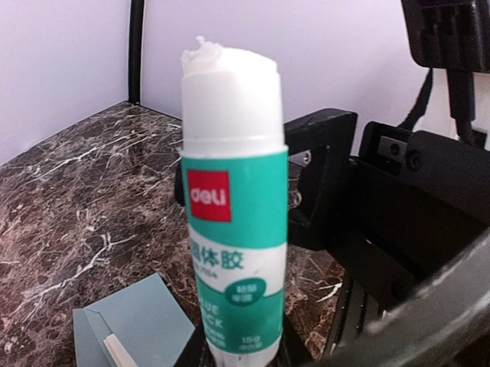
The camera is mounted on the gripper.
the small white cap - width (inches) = 0.8
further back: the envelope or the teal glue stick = envelope
